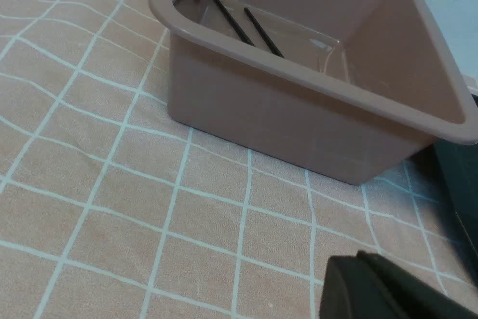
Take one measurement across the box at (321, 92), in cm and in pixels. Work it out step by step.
Physical span ≈ 21.0 cm
Edge pixels: (168, 92), (470, 92)
Span in the image = 470 − 168 = 302 px
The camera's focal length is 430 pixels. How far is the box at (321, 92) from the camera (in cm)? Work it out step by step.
Distance from the camera = focal length × physical span ÷ span in the image = 430 × 21.0 ÷ 302 = 29.9 cm
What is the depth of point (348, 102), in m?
0.255
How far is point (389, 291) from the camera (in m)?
0.098
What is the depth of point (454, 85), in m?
0.307
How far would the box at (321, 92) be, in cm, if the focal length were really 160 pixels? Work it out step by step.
Distance from the camera = focal length × physical span ÷ span in the image = 160 × 21.0 ÷ 302 = 11.1 cm
